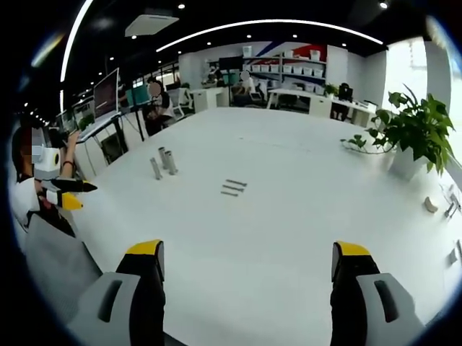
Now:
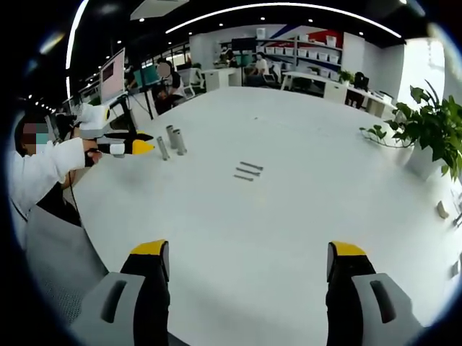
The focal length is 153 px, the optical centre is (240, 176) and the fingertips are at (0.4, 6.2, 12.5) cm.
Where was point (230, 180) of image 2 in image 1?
[218, 197]
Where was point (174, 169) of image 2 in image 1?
[165, 187]
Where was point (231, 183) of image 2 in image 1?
[218, 200]
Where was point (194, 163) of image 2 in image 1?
[184, 182]
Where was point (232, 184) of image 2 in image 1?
[220, 200]
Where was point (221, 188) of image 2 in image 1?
[210, 203]
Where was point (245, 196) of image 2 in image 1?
[232, 210]
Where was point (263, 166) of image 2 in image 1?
[247, 182]
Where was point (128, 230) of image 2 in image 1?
[125, 242]
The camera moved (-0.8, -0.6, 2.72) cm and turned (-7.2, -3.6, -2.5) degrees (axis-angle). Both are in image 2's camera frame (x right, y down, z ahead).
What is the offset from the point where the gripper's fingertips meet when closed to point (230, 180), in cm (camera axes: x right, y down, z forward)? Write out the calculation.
Match in image 1: (218, 197)
Lens distortion: small
Corrected for the turn = (218, 197) rotated by (7.2, 3.6, 2.5) degrees = (227, 177)
Parallax in x = 227 − 230 = -3 px, too small to triangulate
Estimated depth ≈ 29.4 cm
Right of the camera ≈ -1.8 cm
Down from the camera ≈ 0.9 cm
Offset = (right, down, depth) − fingertips = (-1.8, 0.9, 29.4) − (0.4, 6.2, 12.5) = (-2.2, -5.3, 16.9) cm
Would closing now pinch that exact spot? no
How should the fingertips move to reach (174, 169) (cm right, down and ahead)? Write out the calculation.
Match in image 1: (165, 187)
Lens distortion: small
Corrected for the turn = (165, 187) rotated by (7.2, 3.6, 2.5) degrees = (177, 165)
Parallax in y = 165 − 169 = -4 px, too small to triangulate
Estimated depth ≈ 32.7 cm
Right of the camera ≈ -15.1 cm
Down from the camera ≈ -1.6 cm
Offset = (right, down, depth) − fingertips = (-15.1, -1.6, 32.7) − (0.4, 6.2, 12.5) = (-15.5, -7.8, 20.2) cm
Would closing now pinch that exact spot? no
